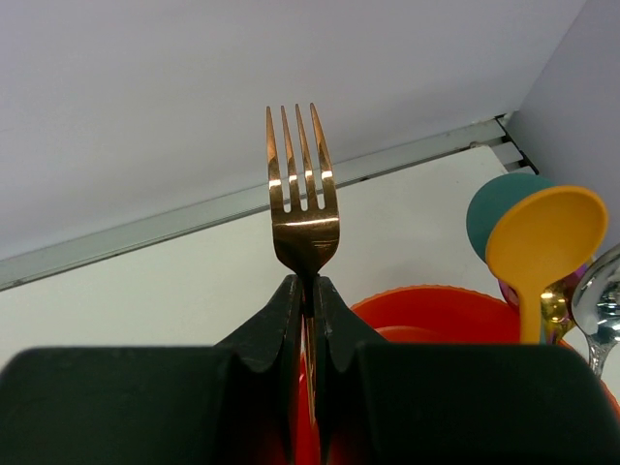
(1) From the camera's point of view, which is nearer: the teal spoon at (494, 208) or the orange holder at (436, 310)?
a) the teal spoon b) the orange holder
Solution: a
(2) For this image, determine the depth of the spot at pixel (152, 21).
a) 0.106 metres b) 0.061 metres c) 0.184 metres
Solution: c
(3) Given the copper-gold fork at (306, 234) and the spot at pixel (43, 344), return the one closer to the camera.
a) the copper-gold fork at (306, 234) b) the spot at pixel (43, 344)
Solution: a
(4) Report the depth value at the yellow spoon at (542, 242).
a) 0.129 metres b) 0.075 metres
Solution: a
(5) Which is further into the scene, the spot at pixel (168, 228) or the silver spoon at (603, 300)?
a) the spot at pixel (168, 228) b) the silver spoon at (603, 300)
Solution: a
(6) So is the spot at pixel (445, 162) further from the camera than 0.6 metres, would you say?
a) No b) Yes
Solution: a
